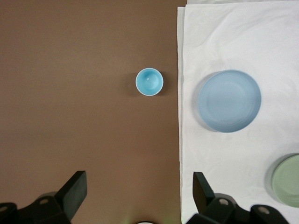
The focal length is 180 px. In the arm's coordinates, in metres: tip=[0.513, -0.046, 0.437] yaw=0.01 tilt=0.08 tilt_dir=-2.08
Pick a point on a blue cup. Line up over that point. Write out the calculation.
Blue cup: at (149, 82)
Going straight down, the gripper lands at: (153, 112)
Offset right in the picture ≈ -0.009 m
Offset up in the picture ≈ 0.096 m
Picture right, in the arm's axes = (cos(yaw), sin(yaw)) = (cos(0.01), sin(0.01)) = (1.000, 0.010)
Picture up, in the arm's axes = (-sin(yaw), cos(yaw)) = (-0.010, 1.000)
Move = offset right · picture right + offset up · picture up = -0.009 · (1.000, 0.010) + 0.096 · (-0.010, 1.000) = (-0.010, 0.096) m
New position = tip + move = (0.513, -0.046) + (-0.010, 0.096) = (0.503, 0.050) m
Distance to move = √((-0.010)² + 0.096²) = 0.097 m
Lined up before the move (within 0.02 m)? 0.097 ≥ 0.02, so no
